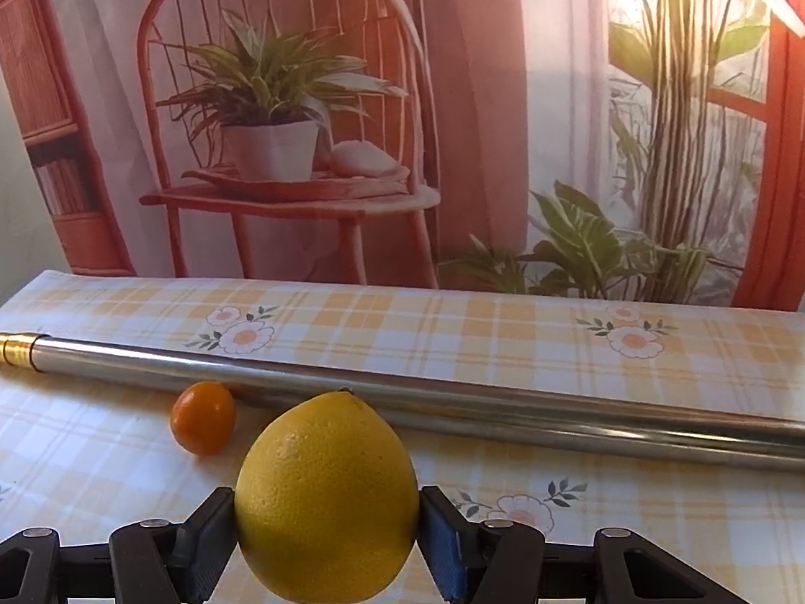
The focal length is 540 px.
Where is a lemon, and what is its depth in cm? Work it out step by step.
Position in the image: (325, 485)
Endpoints: (235, 513), (416, 487)
Span in the image = sqrt((416 - 235)**2 + (513 - 487)**2) = 183 px
Physical span ~ 4.4 cm
Depth = focal length * physical span / span in the image = 540 * 4.4 / 183 = 13.0 cm
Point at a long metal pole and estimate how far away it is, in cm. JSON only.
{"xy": [497, 414], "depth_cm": 25.4}
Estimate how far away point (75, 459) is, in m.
0.30
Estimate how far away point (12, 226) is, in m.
1.07
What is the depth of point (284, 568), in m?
0.12
